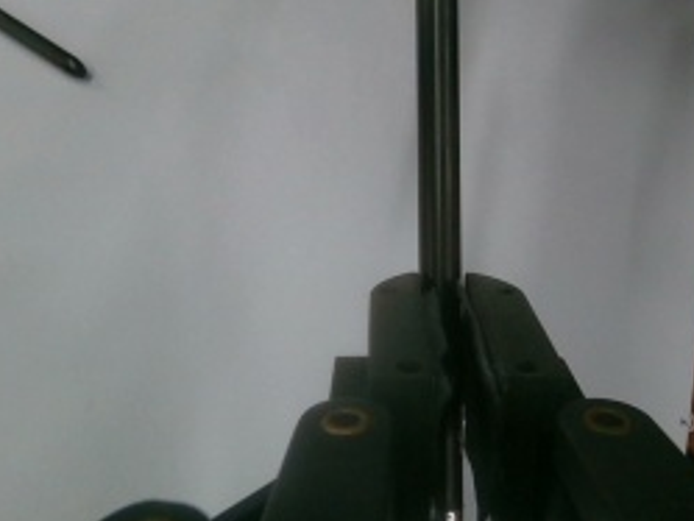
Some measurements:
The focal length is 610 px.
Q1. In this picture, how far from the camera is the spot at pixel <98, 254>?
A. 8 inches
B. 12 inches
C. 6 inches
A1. A.

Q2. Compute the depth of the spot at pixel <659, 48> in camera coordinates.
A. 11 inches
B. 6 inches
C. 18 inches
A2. A.

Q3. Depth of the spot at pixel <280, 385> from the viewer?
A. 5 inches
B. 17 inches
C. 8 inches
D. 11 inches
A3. C.

